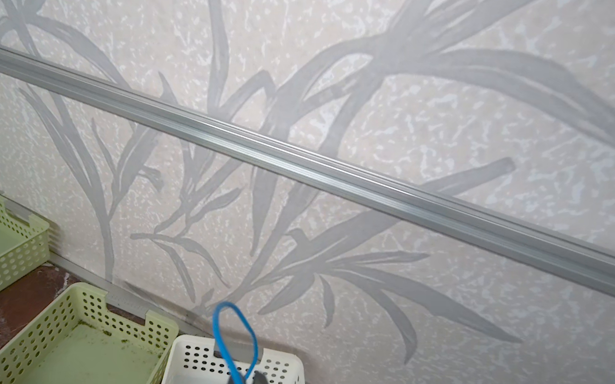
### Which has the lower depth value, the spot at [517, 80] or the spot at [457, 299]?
the spot at [517, 80]

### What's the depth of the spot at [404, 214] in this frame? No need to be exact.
373 millimetres

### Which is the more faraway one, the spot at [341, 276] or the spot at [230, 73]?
the spot at [341, 276]

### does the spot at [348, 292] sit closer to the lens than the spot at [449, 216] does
no

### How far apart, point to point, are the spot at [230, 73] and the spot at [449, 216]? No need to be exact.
297 millimetres

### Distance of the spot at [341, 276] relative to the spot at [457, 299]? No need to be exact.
147 millimetres

